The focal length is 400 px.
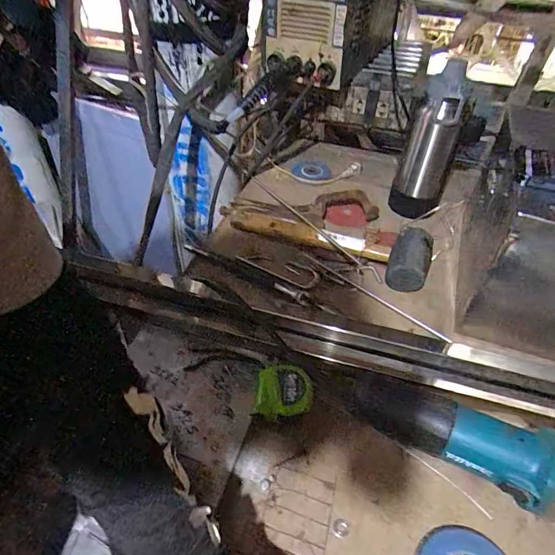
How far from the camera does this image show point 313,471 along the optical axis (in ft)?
1.388

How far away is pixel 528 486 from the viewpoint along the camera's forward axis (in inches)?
14.49

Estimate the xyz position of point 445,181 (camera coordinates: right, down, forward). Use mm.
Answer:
(387, -221, 914)

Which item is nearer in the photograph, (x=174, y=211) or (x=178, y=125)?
(x=178, y=125)

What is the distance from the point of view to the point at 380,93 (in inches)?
28.17

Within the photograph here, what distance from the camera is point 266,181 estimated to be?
80.0cm

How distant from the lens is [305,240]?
0.650 m

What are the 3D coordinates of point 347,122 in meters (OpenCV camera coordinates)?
(0.137, -0.305, 0.777)

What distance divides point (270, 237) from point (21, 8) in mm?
954

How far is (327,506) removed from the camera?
1.318ft

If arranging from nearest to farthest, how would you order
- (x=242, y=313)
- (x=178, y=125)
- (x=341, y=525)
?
(x=341, y=525) → (x=242, y=313) → (x=178, y=125)

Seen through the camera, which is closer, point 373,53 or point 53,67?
point 373,53

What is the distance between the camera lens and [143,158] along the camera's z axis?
42.52 inches

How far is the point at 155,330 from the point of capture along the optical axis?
20.94 inches

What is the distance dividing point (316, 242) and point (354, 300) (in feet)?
0.385

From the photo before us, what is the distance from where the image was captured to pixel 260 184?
795 millimetres

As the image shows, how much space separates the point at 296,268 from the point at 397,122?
1.186 ft

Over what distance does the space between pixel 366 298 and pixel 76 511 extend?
436 mm

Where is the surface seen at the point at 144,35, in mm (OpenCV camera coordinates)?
(-260, -471, 772)

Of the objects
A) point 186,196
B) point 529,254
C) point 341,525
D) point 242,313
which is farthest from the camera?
point 186,196

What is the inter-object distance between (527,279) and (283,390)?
12.29 inches

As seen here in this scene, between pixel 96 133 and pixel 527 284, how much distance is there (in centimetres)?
115.5

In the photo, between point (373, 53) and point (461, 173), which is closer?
point (373, 53)
